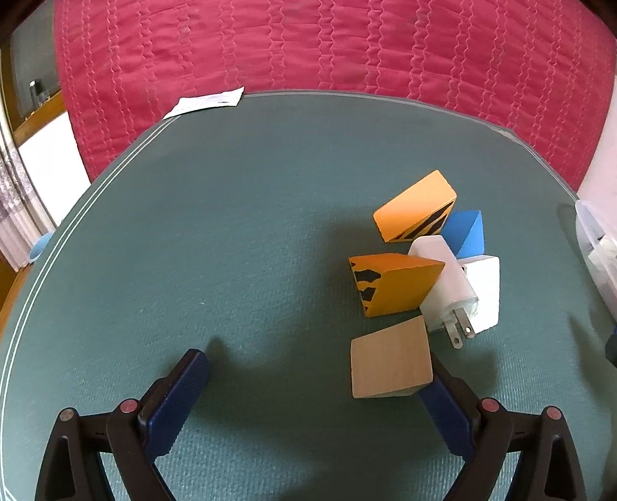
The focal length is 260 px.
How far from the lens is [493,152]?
30.7 centimetres

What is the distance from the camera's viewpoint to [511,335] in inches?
4.58

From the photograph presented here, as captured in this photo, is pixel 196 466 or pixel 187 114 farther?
pixel 187 114

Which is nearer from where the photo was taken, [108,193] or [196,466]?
[196,466]

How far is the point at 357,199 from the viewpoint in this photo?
19.6 cm

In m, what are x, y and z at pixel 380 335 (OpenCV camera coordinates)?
(0.032, 0.037, 0.107)

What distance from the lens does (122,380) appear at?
3.91 inches

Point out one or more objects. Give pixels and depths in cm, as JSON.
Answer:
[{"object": "paper slip", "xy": [205, 102], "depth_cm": 40.3}, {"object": "white plug charger", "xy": [445, 284], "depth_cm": 10.8}, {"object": "plain wooden block", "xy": [389, 364], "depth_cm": 9.6}, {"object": "blue block", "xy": [468, 234], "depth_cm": 13.1}, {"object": "white block", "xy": [487, 293], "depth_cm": 11.6}]

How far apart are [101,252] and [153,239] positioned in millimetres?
54

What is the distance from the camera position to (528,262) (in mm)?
157

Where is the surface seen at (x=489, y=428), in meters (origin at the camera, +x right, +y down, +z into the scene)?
(0.054, 0.051, 0.048)

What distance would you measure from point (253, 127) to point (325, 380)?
0.31 metres

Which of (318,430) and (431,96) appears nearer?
(318,430)

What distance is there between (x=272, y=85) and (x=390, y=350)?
55.1 cm

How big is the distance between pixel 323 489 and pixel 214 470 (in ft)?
0.16

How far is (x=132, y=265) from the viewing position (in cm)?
15.3

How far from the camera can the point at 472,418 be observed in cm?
5.5

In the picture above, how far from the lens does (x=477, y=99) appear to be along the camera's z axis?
1.465ft
